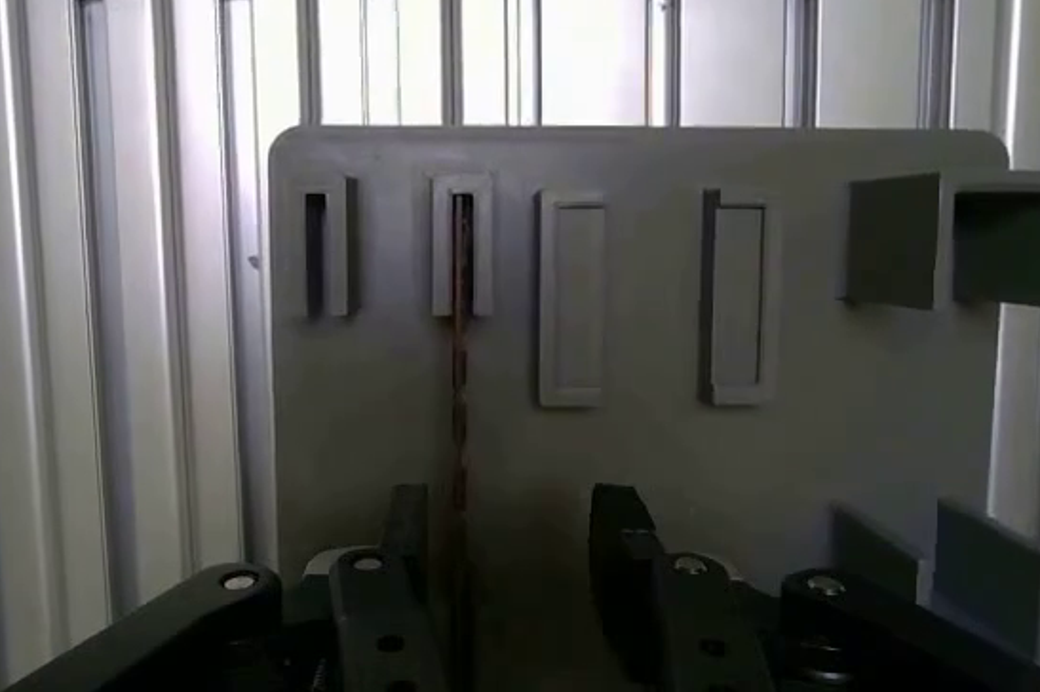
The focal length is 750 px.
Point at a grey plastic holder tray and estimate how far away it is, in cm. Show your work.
Pixel: (668, 343)
Edge pixels: (277, 412), (990, 416)
Size in pixels = √((990 − 277)² + (416 − 412)²) = 713 px
Physical size ≈ 20.6 cm
Distance = focal length × physical size / size in pixels = 750 × 20.6 / 713 = 21.7 cm
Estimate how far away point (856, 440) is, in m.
0.215
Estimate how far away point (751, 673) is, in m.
0.081
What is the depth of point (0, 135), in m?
0.207
